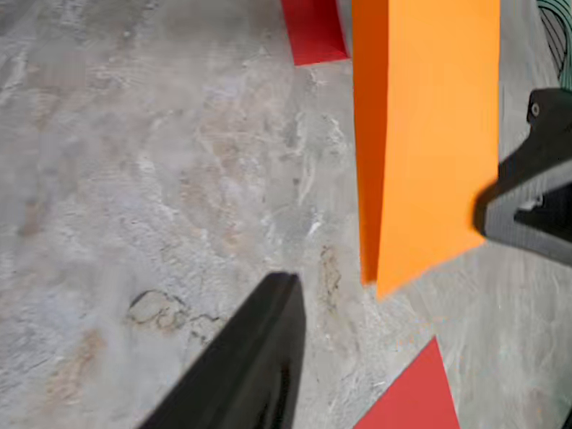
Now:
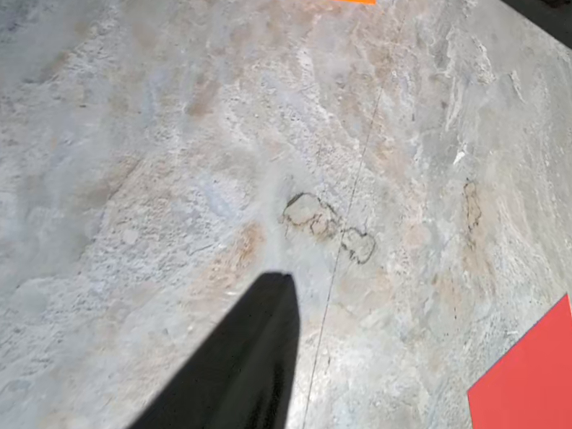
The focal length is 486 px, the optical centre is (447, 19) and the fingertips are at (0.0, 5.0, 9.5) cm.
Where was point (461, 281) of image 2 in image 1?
[322, 345]
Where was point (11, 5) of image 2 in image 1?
out of view
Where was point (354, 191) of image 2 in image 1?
[203, 279]
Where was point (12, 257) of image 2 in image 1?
out of view
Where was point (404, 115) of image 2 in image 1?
[253, 199]
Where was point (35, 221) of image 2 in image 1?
out of view
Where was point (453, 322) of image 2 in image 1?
[315, 386]
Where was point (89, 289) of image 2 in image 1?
out of view
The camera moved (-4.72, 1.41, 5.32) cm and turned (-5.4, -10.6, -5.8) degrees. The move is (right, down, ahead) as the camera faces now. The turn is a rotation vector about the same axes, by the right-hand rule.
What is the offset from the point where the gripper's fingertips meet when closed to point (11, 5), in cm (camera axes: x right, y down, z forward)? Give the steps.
Match in image 1: out of view, so can't triangulate
Depth by eye ~ 16.9 cm
Right of the camera = (x - centre x) * depth / focal length = (11 - 447) * 16.9 / 486 = -15.2 cm
Down from the camera = (y - centre y) * depth / focal length = (5 - 19) * 16.9 / 486 = -0.5 cm
Offset = (right, down, depth) - fingertips = (-15.2, -0.5, 16.9) - (0.0, 5.0, 9.5) = (-15.2, -5.5, 7.4) cm
Between the fingers? no
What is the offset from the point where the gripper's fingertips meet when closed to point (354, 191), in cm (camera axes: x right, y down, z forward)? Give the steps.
Match in image 1: (203, 279)
Lens distortion: small
Without the rotation = (203, 279) rotated by (5.4, 10.6, 5.8) degrees = (295, 188)
Parallax in x = 295 - 354 = -59 px
Pixels from centre = 295 - 447 = -152 px
Depth = (focal length * move right - pixels from centre * move ahead) / parallax = (486 * (-4.72) - (-152) * 5.32) / (-59) = (-2293.92 - (-808.64)) / (-59) = -1485.28 / (-59) = 25.2 cm
Right of the camera ~ -4.8 cm
Down from the camera ~ 8.3 cm
Offset = (right, down, depth) - fingertips = (-4.8, 8.3, 25.2) - (0.0, 5.0, 9.5) = (-4.8, 3.3, 15.7) cm
Between the fingers? no
